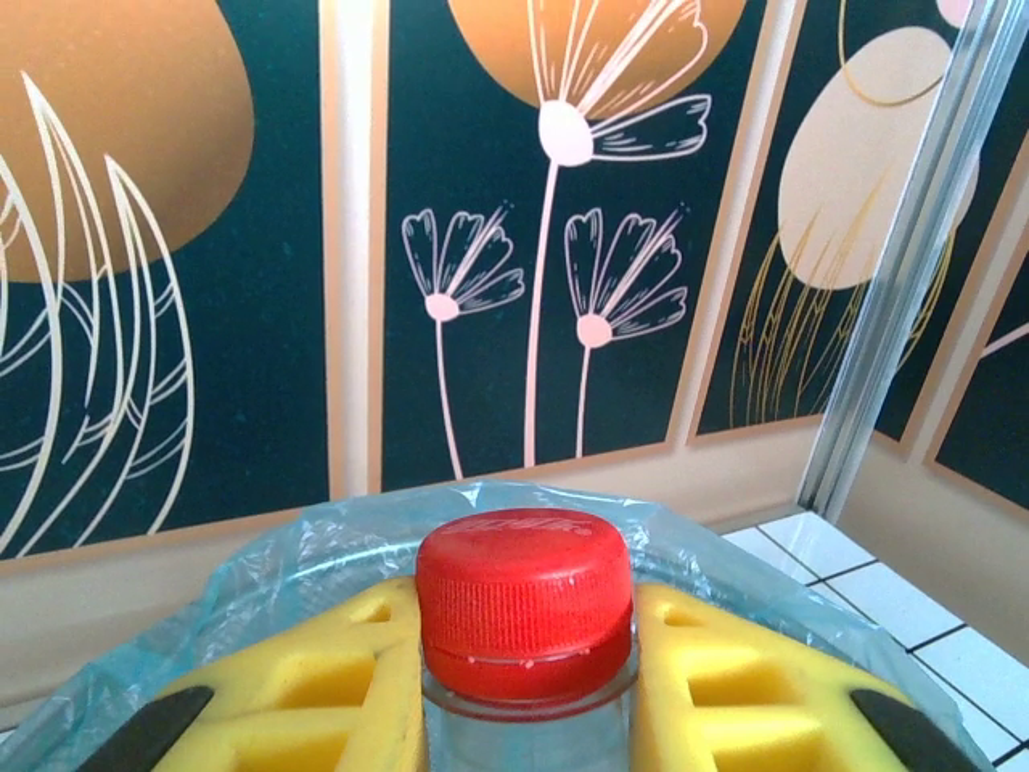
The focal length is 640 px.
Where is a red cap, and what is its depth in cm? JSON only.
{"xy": [523, 587], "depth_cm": 7.9}
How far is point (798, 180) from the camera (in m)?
0.601
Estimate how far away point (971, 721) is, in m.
0.528
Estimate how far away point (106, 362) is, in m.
0.407
